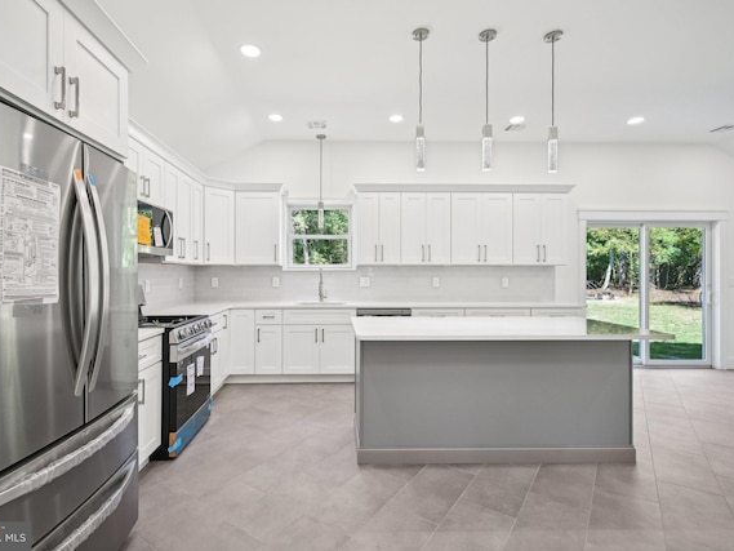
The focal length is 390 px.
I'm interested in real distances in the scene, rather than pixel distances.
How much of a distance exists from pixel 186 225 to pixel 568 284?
4.79 metres

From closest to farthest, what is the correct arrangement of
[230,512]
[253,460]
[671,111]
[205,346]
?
[230,512] → [253,460] → [205,346] → [671,111]

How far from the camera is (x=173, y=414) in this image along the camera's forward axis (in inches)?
104

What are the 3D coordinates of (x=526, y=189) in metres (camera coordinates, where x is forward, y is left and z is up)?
(4.91, -1.99, 1.08)

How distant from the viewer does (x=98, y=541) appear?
4.90 feet

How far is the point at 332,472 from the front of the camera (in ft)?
8.15

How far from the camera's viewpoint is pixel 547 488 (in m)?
2.34

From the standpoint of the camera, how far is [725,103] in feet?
13.5

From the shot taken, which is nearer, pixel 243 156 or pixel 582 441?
pixel 582 441

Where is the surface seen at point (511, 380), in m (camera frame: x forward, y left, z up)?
(2.64, -0.97, -0.70)

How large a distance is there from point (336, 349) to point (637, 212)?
442cm

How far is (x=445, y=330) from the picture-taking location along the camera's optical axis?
254cm

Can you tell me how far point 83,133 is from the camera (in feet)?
5.11

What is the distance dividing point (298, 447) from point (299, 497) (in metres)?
0.64

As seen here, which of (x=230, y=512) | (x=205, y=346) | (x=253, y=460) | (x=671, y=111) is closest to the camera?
(x=230, y=512)

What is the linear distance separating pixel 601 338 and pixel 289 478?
2.13 meters

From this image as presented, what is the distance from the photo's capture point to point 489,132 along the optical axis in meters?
2.54

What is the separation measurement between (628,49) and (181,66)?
11.5 ft

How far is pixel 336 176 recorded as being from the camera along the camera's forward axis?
5.14 meters

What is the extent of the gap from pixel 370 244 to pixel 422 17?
101 inches

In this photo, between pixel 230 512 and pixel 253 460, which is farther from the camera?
pixel 253 460

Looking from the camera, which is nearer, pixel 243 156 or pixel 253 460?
pixel 253 460

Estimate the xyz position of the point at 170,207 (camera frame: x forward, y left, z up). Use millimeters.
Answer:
(3570, 1837, 639)
